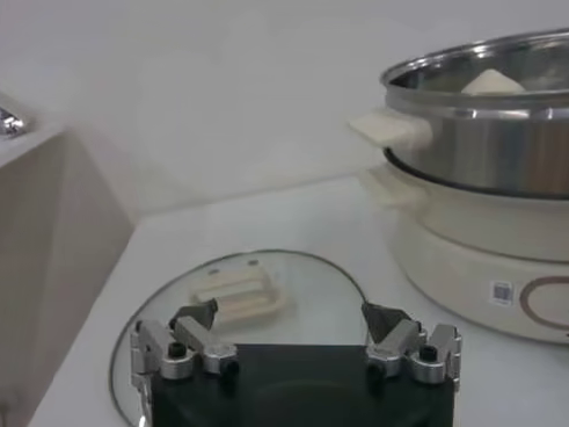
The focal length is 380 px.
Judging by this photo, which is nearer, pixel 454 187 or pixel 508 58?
pixel 454 187

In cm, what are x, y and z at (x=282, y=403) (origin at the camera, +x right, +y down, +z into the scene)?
(-0.1, 6.4, 12.9)

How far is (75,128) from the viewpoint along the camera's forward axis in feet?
2.152

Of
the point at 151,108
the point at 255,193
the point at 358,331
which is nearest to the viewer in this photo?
the point at 358,331

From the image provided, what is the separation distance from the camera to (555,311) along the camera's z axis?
30.6cm

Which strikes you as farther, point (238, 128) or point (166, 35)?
point (238, 128)

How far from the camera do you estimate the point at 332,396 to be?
13.3 cm

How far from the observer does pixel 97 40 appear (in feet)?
1.962

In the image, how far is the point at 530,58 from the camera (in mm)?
444

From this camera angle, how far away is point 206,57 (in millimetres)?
621

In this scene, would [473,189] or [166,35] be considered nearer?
[473,189]

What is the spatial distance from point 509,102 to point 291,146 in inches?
18.44

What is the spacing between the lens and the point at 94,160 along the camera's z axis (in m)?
0.683

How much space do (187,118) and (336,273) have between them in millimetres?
385

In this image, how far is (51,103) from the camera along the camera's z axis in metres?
0.635

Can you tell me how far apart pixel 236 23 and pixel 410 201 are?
17.03 inches

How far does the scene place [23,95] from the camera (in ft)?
2.055

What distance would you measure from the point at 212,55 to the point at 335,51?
0.202 metres

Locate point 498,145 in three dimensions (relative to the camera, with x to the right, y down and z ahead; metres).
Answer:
(0.149, -0.047, 0.267)

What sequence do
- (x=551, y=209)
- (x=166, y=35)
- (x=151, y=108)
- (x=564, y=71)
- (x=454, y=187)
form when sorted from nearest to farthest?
(x=551, y=209), (x=454, y=187), (x=564, y=71), (x=166, y=35), (x=151, y=108)

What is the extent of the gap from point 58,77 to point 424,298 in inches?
25.41

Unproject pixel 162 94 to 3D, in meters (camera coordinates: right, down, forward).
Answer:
(-0.207, -0.201, 0.642)

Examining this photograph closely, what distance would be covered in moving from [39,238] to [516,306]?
80.0cm
